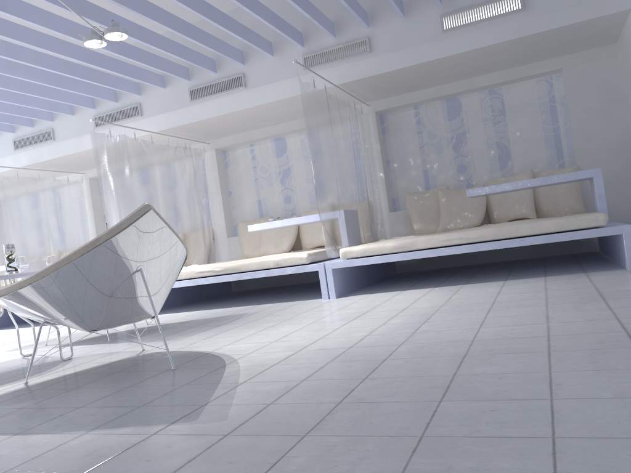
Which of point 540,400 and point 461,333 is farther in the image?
point 461,333

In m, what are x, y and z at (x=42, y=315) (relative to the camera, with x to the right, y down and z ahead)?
(-1.24, 0.36, 2.49)

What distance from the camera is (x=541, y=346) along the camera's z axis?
1.91 metres

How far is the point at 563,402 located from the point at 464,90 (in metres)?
5.11

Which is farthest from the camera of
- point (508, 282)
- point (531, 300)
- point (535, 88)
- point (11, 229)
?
point (11, 229)

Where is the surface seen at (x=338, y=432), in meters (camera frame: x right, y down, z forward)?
(0.06, 0.48, 1.35)

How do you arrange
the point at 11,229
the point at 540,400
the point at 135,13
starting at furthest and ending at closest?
the point at 11,229 → the point at 135,13 → the point at 540,400

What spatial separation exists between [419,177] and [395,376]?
481cm

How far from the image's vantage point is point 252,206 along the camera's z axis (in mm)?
7219

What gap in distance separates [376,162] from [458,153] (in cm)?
92

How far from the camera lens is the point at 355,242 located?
514cm

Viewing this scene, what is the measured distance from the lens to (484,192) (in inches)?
186

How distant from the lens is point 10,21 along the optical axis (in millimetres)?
4432

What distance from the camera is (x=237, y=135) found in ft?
23.1

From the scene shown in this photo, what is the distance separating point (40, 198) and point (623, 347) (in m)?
7.29

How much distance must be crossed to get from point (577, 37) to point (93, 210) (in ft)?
21.6

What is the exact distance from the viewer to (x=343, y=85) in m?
5.48

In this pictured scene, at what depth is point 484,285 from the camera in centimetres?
392

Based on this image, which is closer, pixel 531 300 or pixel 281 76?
pixel 531 300

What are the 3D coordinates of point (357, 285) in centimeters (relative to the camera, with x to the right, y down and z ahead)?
(38, 45, 497)

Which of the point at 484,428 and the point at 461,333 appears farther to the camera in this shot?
the point at 461,333

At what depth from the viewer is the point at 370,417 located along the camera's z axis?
1.42 m

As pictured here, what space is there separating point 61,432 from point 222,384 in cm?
55
